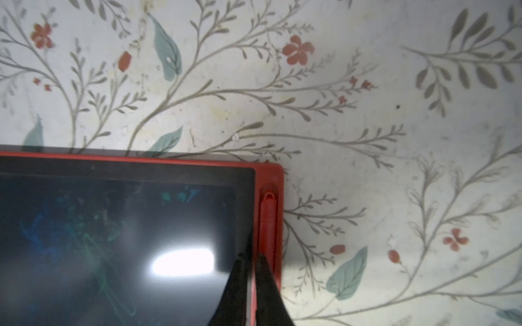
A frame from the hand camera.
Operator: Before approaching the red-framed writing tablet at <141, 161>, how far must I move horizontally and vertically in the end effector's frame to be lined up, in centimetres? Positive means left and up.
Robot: (+6.2, +4.2)
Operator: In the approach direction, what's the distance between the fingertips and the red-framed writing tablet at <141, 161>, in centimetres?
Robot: 2.6
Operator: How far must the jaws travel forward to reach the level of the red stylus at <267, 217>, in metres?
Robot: 0.013
